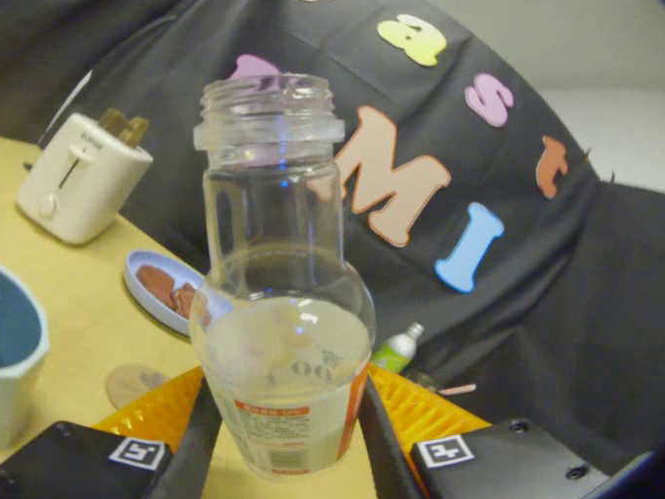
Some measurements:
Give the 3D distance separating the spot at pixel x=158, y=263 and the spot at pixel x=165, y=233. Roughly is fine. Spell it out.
Thirty-six centimetres
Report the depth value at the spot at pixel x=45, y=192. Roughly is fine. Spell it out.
Twenty-six centimetres
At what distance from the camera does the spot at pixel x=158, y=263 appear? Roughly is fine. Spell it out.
Forty-three centimetres
